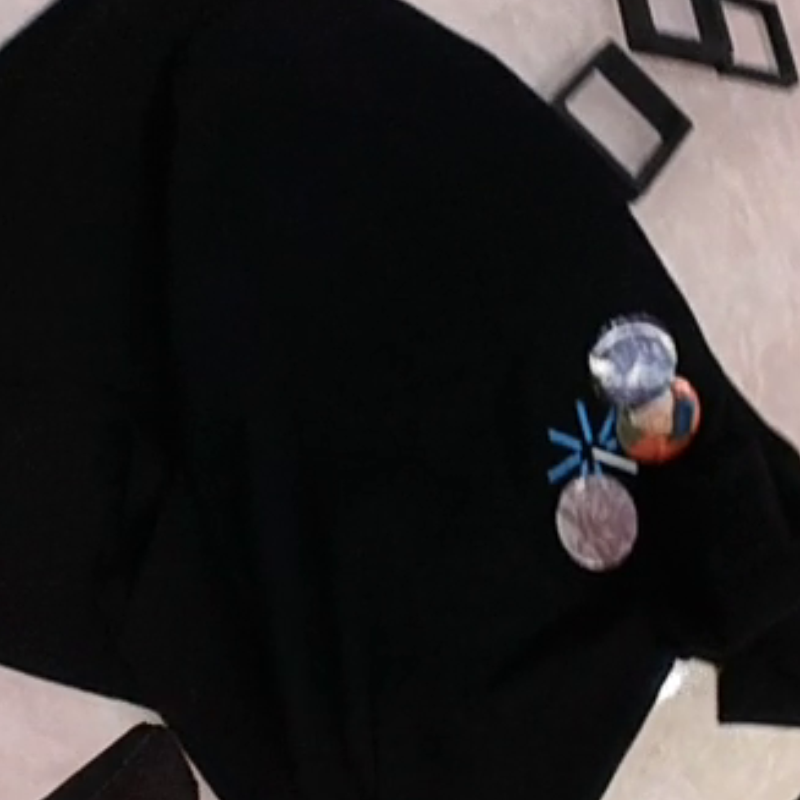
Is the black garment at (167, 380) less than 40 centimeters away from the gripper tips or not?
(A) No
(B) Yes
(B)
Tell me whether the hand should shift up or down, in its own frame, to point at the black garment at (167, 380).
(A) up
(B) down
(B)
